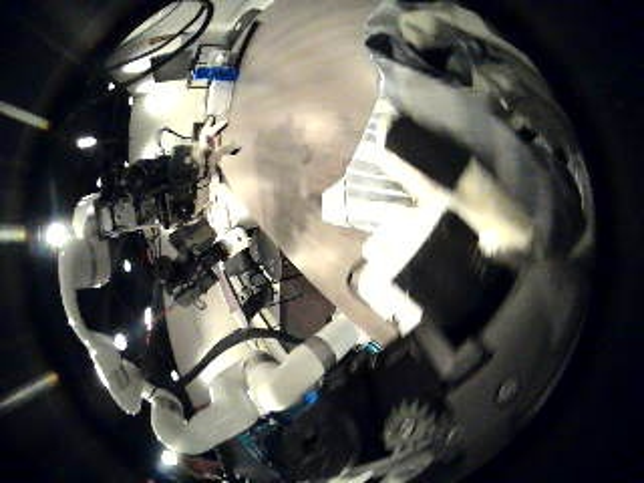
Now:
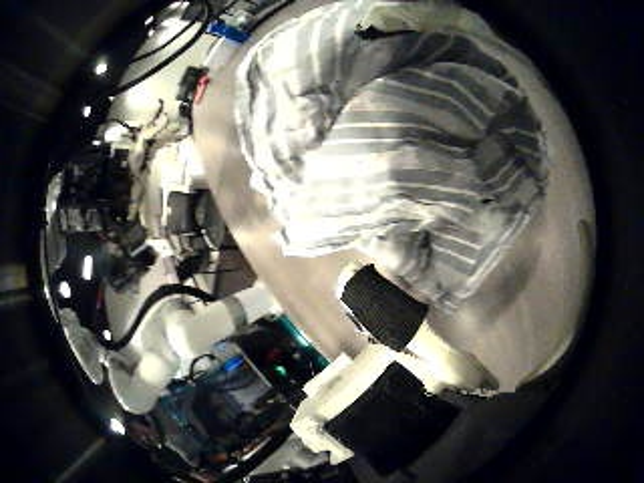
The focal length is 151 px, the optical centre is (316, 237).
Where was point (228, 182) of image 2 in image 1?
[281, 217]
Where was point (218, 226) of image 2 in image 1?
[274, 258]
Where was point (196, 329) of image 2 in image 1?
[283, 381]
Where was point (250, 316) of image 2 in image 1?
[338, 355]
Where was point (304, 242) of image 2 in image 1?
moved
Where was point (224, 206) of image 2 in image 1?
[283, 243]
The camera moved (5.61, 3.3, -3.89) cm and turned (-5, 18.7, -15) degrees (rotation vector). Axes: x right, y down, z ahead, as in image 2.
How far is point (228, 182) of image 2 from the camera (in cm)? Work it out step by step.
In image 1: (281, 217)
Lens distortion: too large to triangulate
Estimated depth ≈ 36.4 cm
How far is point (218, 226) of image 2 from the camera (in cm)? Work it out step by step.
In image 1: (274, 258)
Lens distortion: too large to triangulate
Estimated depth ≈ 117.5 cm
